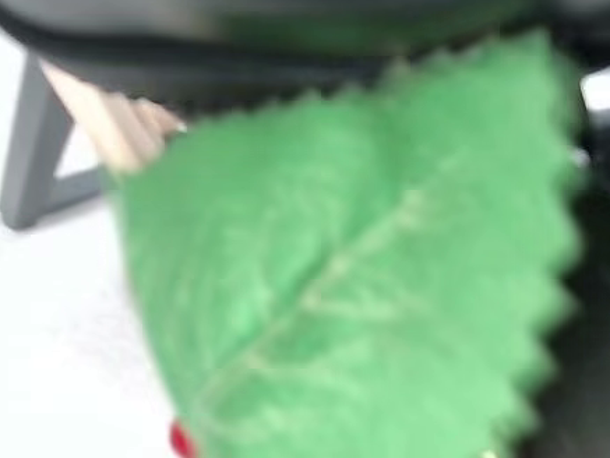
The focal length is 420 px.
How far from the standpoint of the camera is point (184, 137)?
8.2 cm

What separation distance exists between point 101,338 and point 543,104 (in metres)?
0.515

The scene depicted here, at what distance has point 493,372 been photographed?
0.191 ft

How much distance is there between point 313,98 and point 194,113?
0.026 m

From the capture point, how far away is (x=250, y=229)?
0.067 m

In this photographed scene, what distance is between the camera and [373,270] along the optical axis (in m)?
0.062

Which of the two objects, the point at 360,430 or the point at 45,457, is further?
the point at 45,457

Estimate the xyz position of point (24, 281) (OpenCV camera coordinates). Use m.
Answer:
(-0.286, 0.055, 0.461)

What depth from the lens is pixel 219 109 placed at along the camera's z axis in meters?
0.076

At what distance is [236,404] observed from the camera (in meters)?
0.061

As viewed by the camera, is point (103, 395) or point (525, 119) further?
point (103, 395)

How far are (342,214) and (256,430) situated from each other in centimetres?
3.4

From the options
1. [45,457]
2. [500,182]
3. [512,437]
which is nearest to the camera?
[500,182]

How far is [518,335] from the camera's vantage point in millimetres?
48

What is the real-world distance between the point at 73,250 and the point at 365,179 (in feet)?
1.670

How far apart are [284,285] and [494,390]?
0.113 feet

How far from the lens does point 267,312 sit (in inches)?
2.47

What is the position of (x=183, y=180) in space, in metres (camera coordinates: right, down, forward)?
(-0.021, -0.008, 0.076)

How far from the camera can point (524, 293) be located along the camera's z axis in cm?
4.3

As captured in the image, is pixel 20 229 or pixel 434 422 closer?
pixel 434 422

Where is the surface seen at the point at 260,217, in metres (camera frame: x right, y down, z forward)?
(-0.007, -0.002, 0.067)

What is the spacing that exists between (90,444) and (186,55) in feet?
1.606

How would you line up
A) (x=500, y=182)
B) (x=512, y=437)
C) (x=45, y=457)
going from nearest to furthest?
(x=500, y=182), (x=512, y=437), (x=45, y=457)
